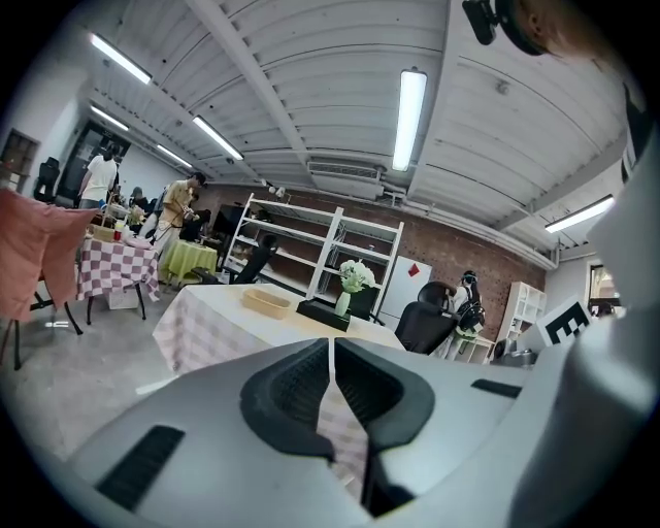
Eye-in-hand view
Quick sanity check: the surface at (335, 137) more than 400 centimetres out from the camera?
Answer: nope
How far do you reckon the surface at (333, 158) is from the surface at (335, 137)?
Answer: 50 centimetres
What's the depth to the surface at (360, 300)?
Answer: 188 centimetres
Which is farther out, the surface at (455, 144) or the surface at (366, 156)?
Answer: the surface at (366, 156)
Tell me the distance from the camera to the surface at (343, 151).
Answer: 221 centimetres
